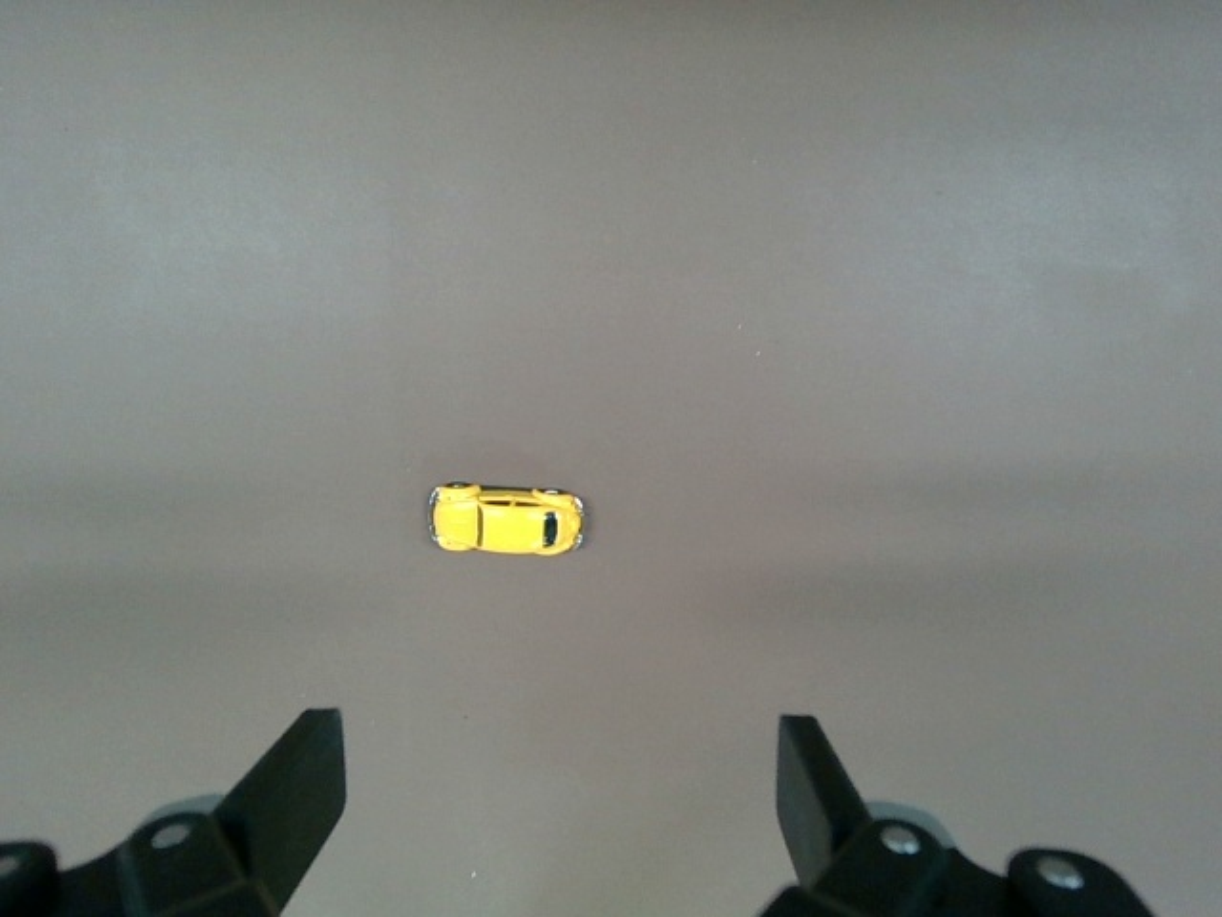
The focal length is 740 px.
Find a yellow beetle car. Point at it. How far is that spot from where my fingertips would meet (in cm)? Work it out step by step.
Where the fingertips would meet: pixel (567, 730), depth ~ 16.4 cm
Yellow beetle car: pixel (506, 520), depth ~ 51.8 cm
Ahead = object depth - fingertip depth = 51.8 - 16.4 = 35.4 cm
Right of the fingertips ~ -6.5 cm
Down from the fingertips ~ -1.8 cm
Straight-line distance = sqrt(ahead**2 + right**2 + down**2) = sqrt(35.4**2 + (-6.5)**2 + (-1.8)**2) = 36.0 cm
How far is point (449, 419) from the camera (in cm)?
53.9
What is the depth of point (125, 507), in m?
0.549
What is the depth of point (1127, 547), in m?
0.558
